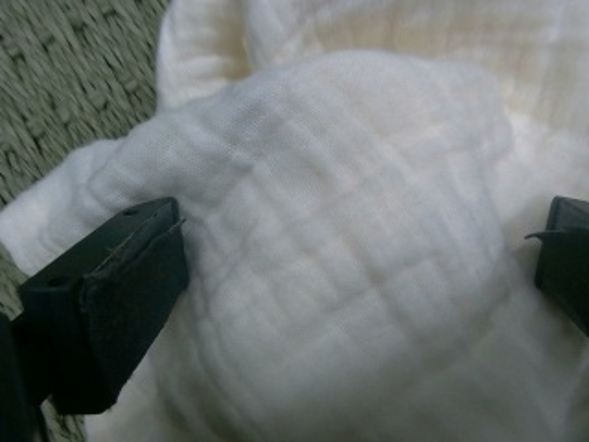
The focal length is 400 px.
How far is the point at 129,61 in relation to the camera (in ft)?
0.42

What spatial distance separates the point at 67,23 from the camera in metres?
0.13

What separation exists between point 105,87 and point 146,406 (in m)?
0.09

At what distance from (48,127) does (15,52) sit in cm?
2.6

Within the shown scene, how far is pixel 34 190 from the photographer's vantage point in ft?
0.36

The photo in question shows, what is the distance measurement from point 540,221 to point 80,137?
0.432 ft

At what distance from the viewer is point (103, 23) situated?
0.13 m

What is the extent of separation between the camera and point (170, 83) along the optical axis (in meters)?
0.11

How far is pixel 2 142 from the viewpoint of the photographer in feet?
0.42

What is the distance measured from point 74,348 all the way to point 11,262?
7.7 centimetres

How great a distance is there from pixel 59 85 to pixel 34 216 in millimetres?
47

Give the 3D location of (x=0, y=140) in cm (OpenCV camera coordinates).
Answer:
(-8.9, -2.4, 12.8)

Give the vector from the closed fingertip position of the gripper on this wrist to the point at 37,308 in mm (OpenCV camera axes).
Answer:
(-58, 6, -50)

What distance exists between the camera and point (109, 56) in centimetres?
12.9

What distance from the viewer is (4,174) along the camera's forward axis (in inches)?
5.02

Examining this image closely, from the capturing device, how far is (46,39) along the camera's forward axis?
5.14 inches

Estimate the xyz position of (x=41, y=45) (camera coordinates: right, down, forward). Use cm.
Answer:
(-7.8, -5.5, 13.0)

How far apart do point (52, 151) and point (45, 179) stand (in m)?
0.02

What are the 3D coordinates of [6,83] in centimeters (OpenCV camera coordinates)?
(-8.8, -4.2, 13.0)
